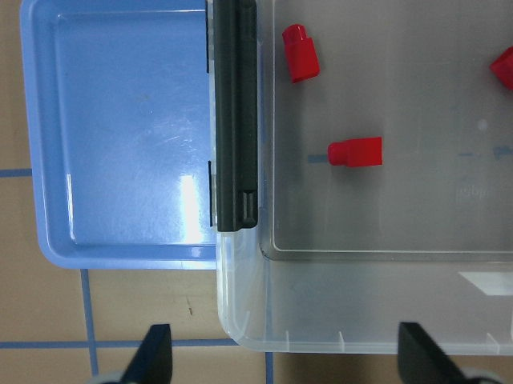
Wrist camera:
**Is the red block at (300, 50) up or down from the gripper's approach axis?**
up

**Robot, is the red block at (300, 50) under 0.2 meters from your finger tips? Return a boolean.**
false

